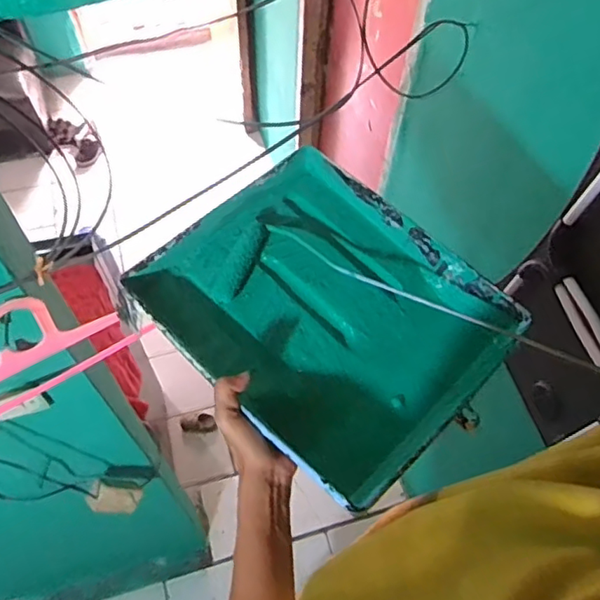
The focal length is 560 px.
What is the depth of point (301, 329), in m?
0.582
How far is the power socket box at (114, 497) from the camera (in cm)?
114.9
